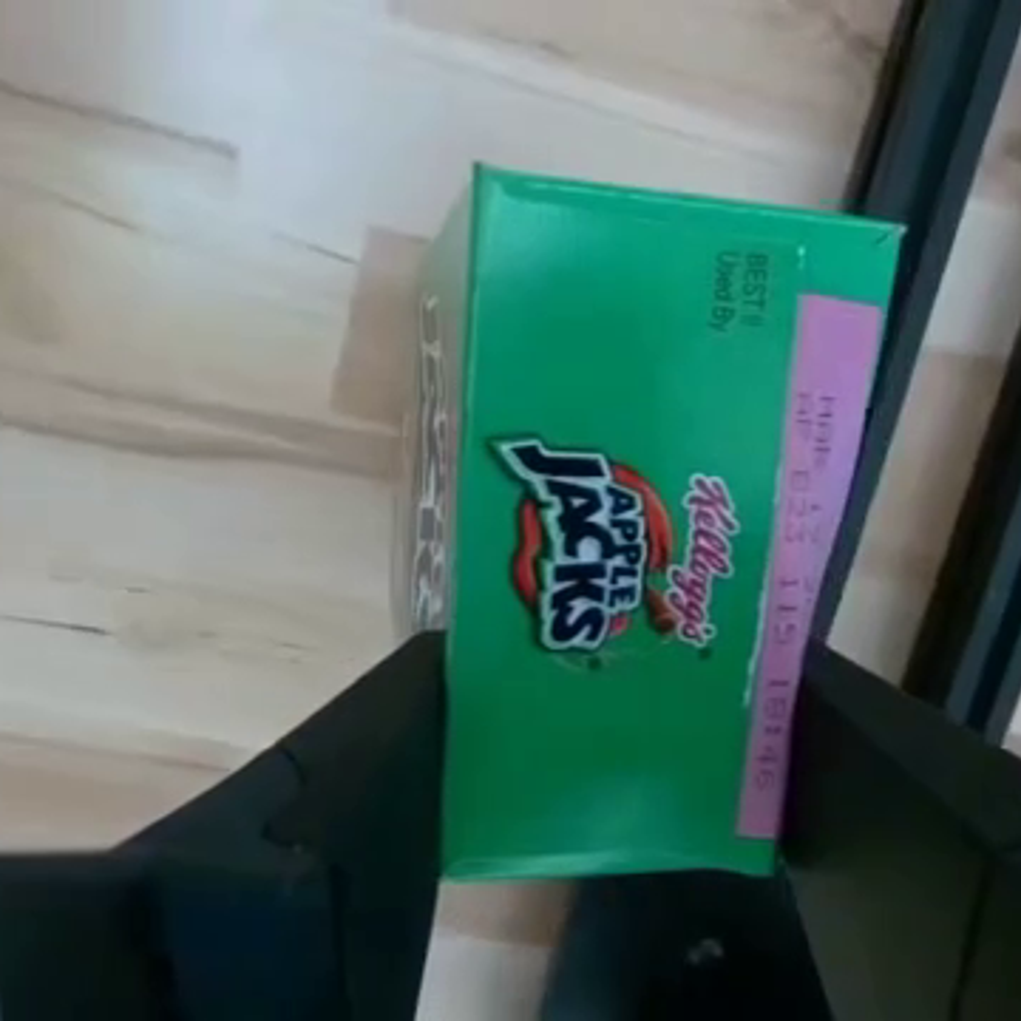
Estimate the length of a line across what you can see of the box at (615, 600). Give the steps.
Actual size ≈ 6.9 cm
Opposite edges: (579, 876), (670, 193)
Apparent size = sqrt((670 - 579)^2 + (876 - 193)^2) = 689 px
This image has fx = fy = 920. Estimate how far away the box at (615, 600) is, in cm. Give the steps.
Distance from the camera = focal length * actual size / apparent size = 920 * 6.9 / 689 = 9.2 cm
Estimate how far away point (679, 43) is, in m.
0.212
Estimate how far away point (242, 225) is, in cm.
20.9
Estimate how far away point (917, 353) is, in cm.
21.4
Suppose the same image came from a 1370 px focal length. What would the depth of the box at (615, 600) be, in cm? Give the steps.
Distance from the camera = focal length * actual size / apparent size = 1370 * 6.9 / 689 = 13.7 cm
